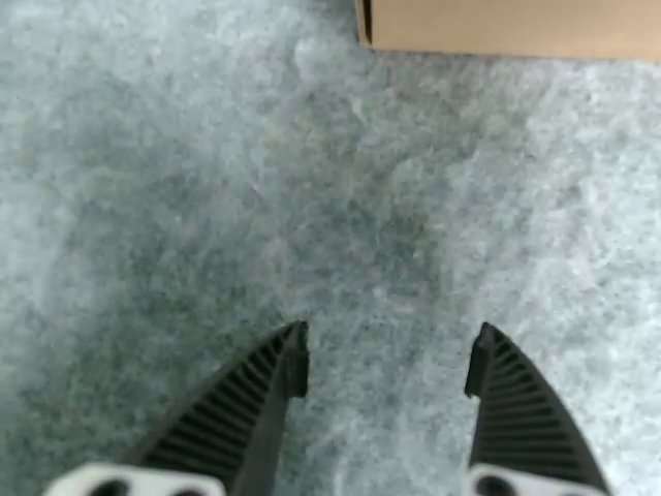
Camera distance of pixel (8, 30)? Maybe 16.6 centimetres.
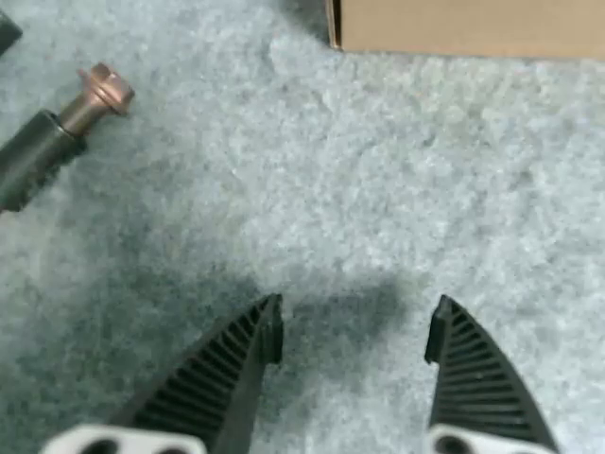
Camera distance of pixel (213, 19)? Maybe 16.1 centimetres.
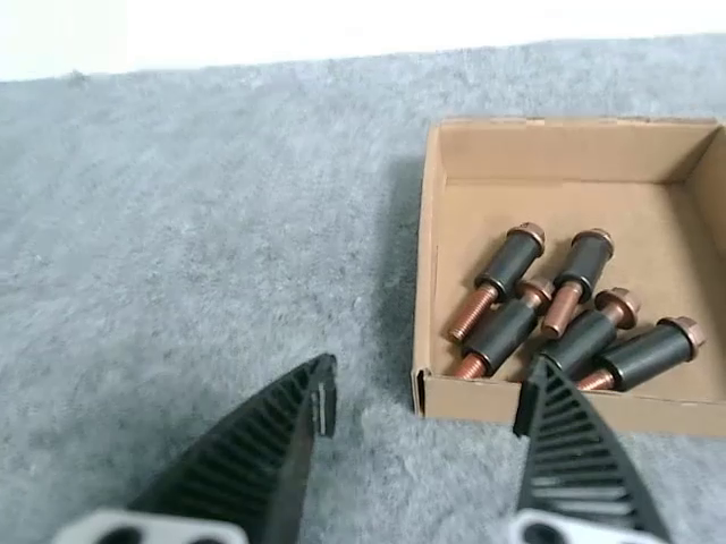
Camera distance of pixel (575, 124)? Maybe 27.3 centimetres.
